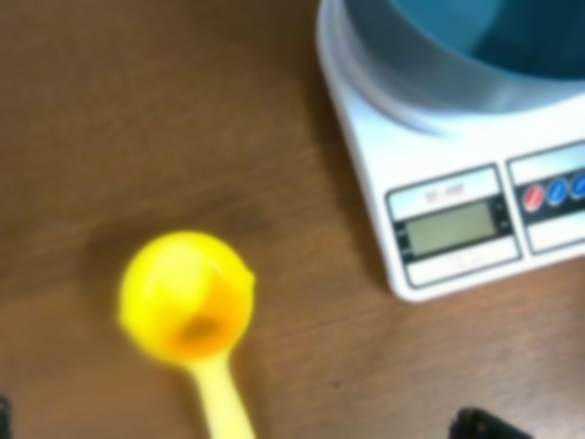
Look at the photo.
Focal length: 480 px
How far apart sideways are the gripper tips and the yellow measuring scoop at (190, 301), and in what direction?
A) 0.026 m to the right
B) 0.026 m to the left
B
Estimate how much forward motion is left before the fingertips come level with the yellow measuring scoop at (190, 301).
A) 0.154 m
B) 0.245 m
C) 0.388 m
A
